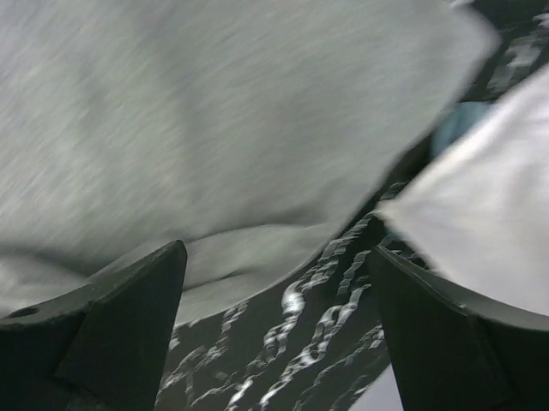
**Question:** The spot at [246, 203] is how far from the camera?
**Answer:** 247 mm

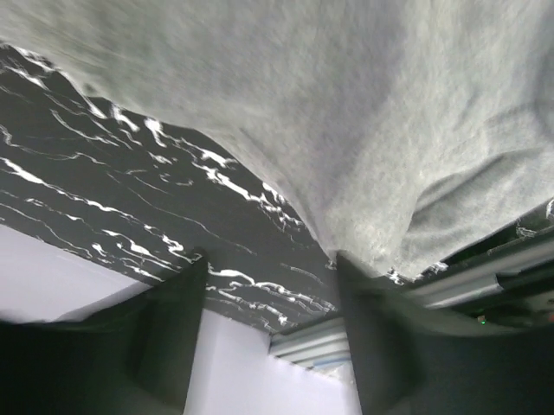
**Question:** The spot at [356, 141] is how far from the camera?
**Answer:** 134 mm

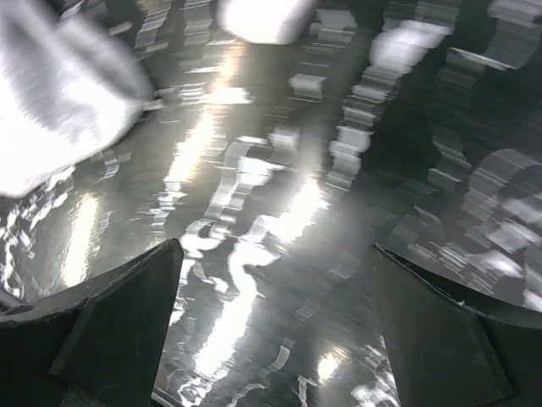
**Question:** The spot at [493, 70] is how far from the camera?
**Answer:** 163 mm

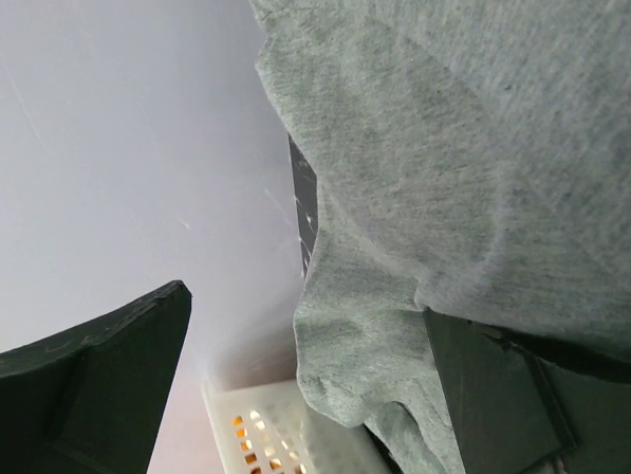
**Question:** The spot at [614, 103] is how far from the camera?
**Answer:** 69 mm

